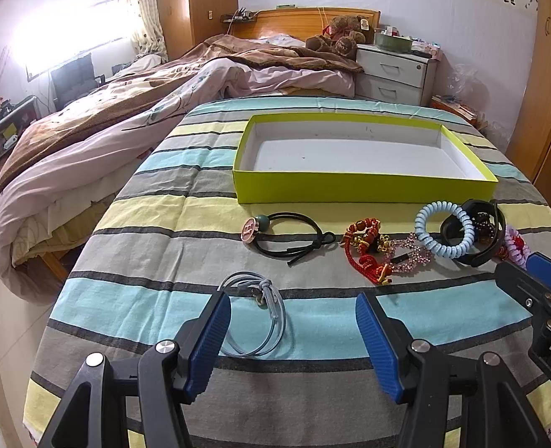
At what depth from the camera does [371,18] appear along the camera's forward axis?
1.204 m

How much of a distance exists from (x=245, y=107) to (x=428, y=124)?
31.6 cm

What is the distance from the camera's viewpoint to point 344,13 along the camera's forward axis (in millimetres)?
1305

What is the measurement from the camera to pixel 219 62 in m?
0.744

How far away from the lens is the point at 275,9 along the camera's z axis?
1.655m

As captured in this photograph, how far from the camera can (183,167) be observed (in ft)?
0.928

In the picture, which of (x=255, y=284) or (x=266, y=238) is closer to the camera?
(x=255, y=284)

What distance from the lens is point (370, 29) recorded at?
120.7cm

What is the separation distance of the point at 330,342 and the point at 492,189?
24.0 centimetres

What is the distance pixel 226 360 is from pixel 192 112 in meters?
0.455

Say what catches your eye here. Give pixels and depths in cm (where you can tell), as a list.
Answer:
- grey hair tie [256, 312]
- red beaded bracelet [365, 245]
- charm [285, 237]: 20.5 cm
- empty yellow-green box [365, 186]: 21.4 cm
- white nightstand [394, 75]: 107.2 cm

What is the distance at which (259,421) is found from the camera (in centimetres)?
10.6

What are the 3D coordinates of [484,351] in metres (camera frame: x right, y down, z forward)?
(0.138, 0.085, 0.113)

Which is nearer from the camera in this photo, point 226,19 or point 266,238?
point 266,238

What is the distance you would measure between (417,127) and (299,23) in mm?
1919

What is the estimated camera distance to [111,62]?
75.43 inches

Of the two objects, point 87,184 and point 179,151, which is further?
point 87,184

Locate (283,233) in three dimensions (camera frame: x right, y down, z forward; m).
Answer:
(0.006, 0.007, 0.207)
